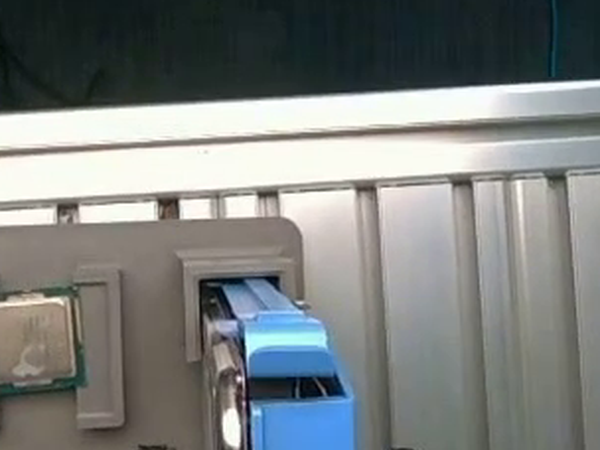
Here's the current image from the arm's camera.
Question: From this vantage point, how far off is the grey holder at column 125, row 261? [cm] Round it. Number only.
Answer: 30

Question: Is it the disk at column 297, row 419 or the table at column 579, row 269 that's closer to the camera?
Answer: disk

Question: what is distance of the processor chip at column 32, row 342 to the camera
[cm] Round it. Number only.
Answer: 28

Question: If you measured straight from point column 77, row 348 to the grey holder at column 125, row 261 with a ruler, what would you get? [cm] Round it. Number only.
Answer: 4

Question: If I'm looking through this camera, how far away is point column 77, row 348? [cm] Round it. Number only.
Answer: 29

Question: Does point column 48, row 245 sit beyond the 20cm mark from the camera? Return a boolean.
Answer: true

